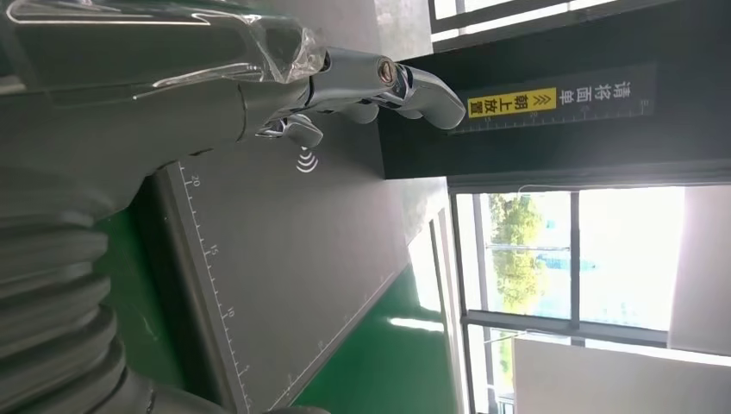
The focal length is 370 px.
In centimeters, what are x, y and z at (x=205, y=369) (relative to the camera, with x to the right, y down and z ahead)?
(-10.0, 10.3, 23.0)

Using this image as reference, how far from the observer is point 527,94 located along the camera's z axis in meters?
0.389

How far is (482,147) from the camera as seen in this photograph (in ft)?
1.372

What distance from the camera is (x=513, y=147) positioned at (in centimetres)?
40.5

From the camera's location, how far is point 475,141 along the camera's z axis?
1.376 ft

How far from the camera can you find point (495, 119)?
40.7cm

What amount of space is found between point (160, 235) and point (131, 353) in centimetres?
7.2

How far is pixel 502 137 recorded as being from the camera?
408mm

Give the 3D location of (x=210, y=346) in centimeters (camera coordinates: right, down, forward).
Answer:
(-9.6, 8.7, 22.8)

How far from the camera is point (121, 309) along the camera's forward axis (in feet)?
0.686

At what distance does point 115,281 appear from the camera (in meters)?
0.205

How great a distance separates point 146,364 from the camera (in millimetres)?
220

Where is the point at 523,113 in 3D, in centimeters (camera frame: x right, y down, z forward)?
(16.8, -9.6, 39.4)
